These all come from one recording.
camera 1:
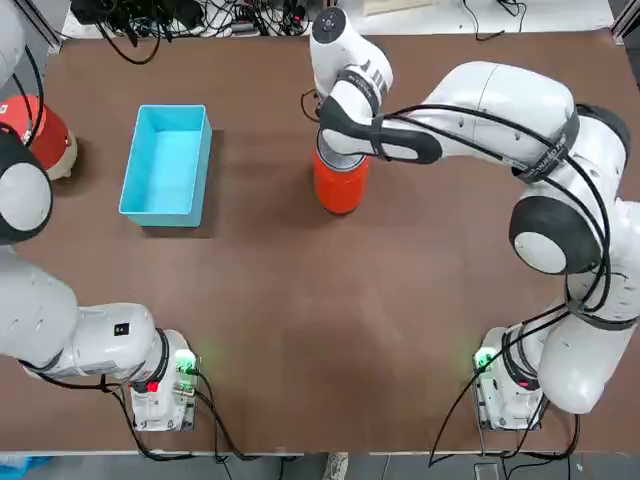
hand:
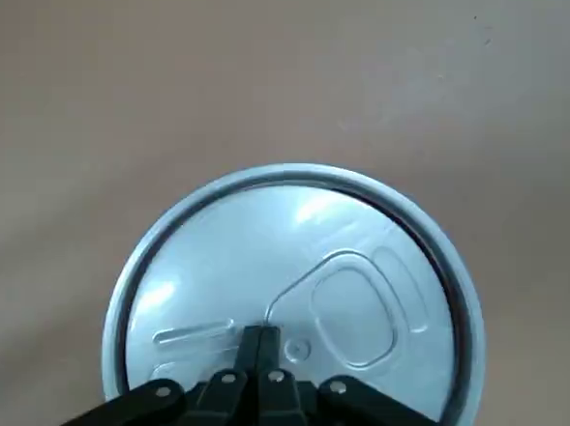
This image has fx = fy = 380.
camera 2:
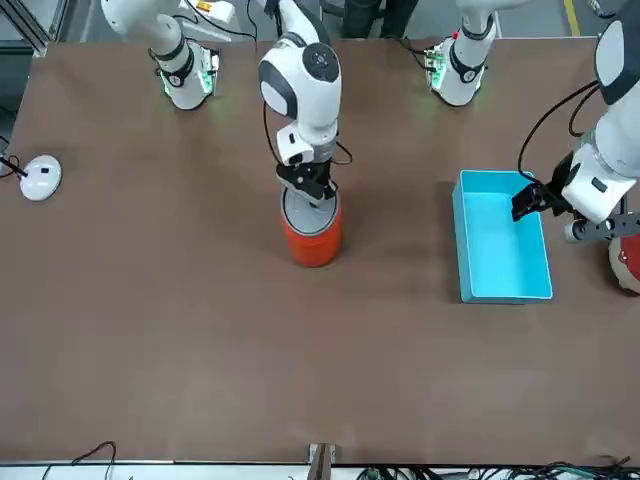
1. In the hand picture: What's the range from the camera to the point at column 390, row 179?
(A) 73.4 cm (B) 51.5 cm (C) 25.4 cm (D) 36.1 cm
D
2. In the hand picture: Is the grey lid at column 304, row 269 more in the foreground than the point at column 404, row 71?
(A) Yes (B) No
A
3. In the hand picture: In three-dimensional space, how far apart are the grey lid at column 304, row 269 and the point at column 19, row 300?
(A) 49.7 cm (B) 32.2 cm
B
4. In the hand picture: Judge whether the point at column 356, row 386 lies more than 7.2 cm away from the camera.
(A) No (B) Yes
B
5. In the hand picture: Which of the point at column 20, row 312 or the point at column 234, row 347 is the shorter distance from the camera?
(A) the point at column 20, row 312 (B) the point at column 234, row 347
B
